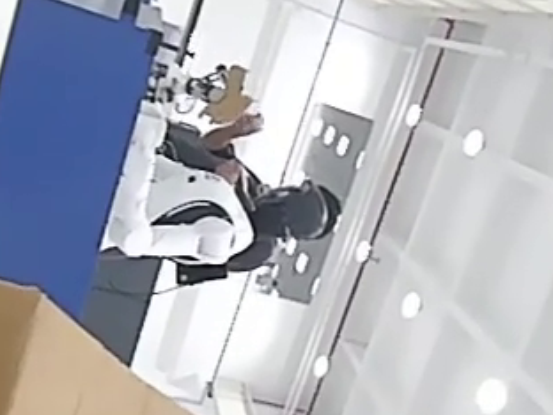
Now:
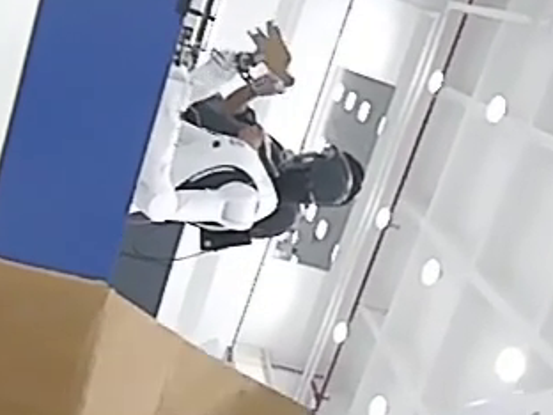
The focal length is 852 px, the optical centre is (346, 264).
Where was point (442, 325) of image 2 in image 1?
[422, 357]
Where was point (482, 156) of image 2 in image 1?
[461, 189]
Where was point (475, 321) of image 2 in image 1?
[456, 353]
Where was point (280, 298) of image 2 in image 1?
[261, 333]
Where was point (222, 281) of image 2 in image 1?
[201, 315]
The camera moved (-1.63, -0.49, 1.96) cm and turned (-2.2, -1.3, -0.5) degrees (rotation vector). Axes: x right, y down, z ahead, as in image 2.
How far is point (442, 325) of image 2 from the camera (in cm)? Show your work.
In image 1: (422, 357)
Lens distortion: small
With the camera's turn undone = (422, 357) rotated by (2.2, 1.3, 0.5) degrees = (441, 325)
Shift in x = 441 − 442 = -1 px, too small to triangulate
Estimated depth ≈ 937.1 cm
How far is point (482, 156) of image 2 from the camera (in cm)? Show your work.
In image 1: (461, 189)
Lens distortion: small
With the camera's turn undone = (461, 189) rotated by (2.2, 1.3, 0.5) degrees = (482, 157)
Shift in y = 157 − 156 = 1 px, too small to triangulate
Estimated depth ≈ 944.7 cm
